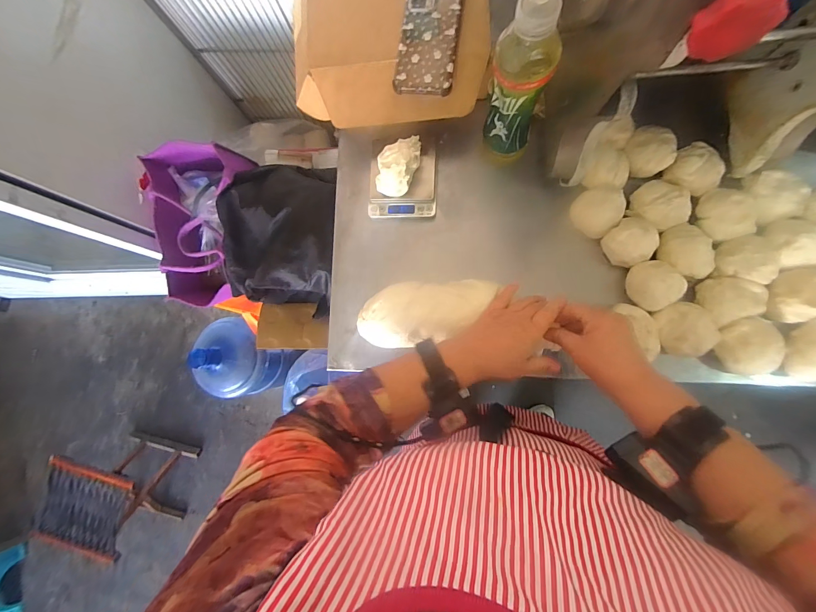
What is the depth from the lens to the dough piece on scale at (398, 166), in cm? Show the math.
Opposite edges: (399, 139), (399, 197)
Real size across the view ≈ 8.6 cm
Size in pixels = 197 − 139 = 58 px
Focal length ≈ 350 px
Distance from the camera = focal length × real size / size in pixels = 350 × 8.6 / 58 = 51.9 cm
